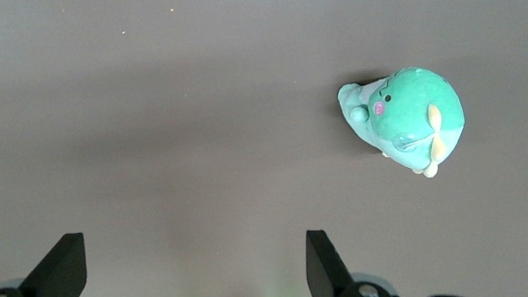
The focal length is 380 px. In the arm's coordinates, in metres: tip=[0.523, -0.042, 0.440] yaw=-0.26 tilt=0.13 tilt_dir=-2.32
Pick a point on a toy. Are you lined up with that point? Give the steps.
Toy: pixel (407, 114)
Where the gripper would land: (228, 75)
Error right in the image ≈ 0.207 m
Error up in the image ≈ -0.017 m
Image right, in the arm's axes = (cos(yaw), sin(yaw)) = (cos(-0.26), sin(-0.26)) = (0.966, -0.257)
Image up, in the arm's axes = (-sin(yaw), cos(yaw)) = (0.257, 0.966)
Move = error right × image right + error up × image up = 0.207 × (0.966, -0.257) + (-0.017) × (0.257, 0.966) = (0.196, -0.070) m
Goal = tip + move = (0.523, -0.042) + (0.196, -0.070) = (0.719, -0.112) m
Length of the move = √(0.196² + (-0.070)²) = 0.208 m
Lined up (within 0.02 m)? 0.208 ≥ 0.02, so no
